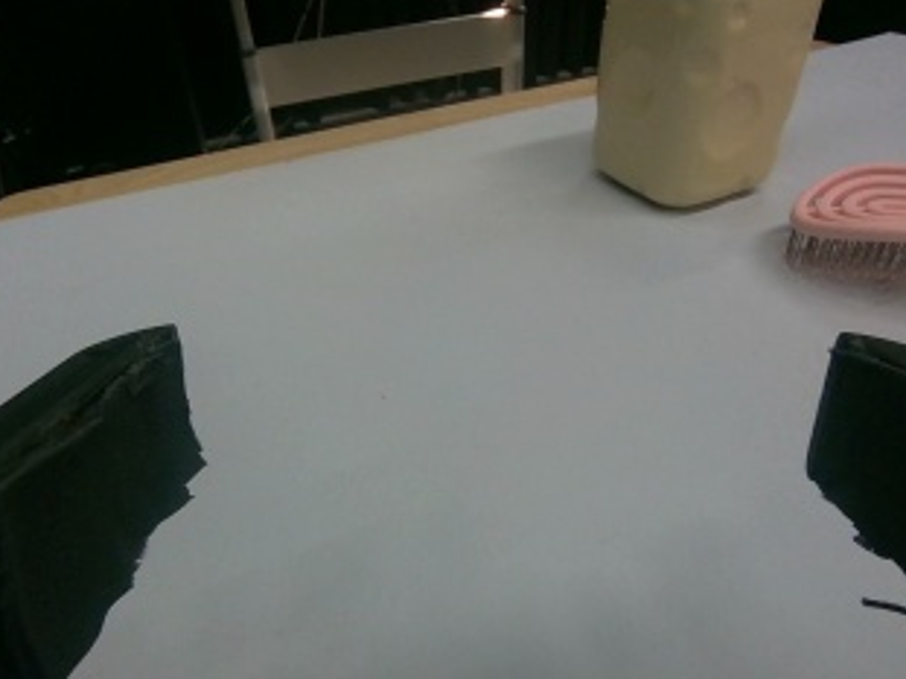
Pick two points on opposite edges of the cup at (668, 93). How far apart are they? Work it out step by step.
Actual size: about 9.8 cm
Edge pixels: (598, 93), (793, 93)
Size in the image = 793 - 598 = 195 px
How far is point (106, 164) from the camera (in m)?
1.666
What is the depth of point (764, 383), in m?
0.239
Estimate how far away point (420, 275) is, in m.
0.308
